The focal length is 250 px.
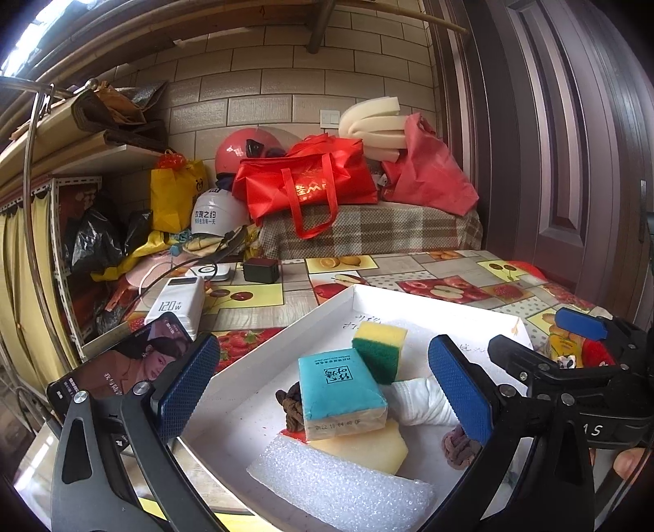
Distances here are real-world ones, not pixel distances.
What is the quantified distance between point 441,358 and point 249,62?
4.026 ft

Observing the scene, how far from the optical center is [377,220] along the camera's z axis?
28.68 inches

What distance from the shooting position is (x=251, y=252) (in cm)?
75.9

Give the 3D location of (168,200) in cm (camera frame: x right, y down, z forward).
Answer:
(-50.2, -21.7, 68.2)

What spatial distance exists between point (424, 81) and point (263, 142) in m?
0.876

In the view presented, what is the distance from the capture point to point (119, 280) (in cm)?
71.2

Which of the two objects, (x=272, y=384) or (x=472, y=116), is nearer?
(x=272, y=384)

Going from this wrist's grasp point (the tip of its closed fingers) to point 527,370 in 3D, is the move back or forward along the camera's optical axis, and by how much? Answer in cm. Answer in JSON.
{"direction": "back", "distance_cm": 4.1}

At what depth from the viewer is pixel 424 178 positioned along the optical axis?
69.6cm

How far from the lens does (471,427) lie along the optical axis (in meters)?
0.063

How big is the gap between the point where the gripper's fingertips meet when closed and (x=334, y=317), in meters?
0.195

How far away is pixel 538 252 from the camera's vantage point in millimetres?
676

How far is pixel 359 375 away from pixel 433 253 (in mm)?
553

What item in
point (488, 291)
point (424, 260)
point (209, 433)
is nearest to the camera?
point (209, 433)

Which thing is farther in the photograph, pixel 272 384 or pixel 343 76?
pixel 343 76

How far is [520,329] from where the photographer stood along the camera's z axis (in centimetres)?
23.2

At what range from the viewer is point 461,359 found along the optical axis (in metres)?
0.085

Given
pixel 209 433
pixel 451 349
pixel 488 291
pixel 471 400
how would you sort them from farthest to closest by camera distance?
pixel 488 291 → pixel 209 433 → pixel 451 349 → pixel 471 400

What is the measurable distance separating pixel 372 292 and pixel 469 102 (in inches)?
35.77

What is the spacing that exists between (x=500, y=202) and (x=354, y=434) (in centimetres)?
93.1

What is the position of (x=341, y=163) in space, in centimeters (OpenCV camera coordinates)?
(4.9, -29.0, 66.0)

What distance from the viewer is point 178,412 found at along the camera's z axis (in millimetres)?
66

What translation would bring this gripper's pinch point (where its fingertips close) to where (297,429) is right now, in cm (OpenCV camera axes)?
(-2.0, 8.9, 3.3)

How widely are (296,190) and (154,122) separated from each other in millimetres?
712

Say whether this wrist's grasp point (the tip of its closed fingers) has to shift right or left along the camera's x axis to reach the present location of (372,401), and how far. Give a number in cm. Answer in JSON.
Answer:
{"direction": "right", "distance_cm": 2.9}

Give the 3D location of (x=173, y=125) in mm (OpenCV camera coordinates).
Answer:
(-657, -620, 826)

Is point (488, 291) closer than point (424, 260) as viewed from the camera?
Yes
